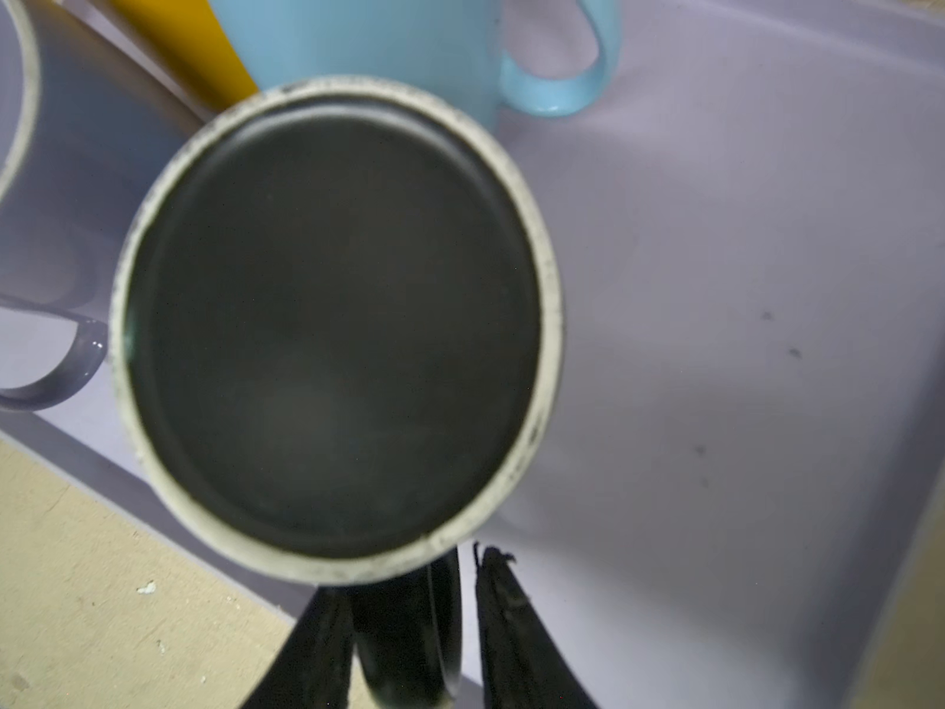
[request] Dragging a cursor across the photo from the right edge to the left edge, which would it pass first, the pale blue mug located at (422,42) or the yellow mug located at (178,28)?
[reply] The pale blue mug.
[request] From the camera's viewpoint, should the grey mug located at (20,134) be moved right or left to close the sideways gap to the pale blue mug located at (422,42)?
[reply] Right.
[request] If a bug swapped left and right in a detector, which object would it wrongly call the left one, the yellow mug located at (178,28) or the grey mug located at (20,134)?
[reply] The yellow mug.
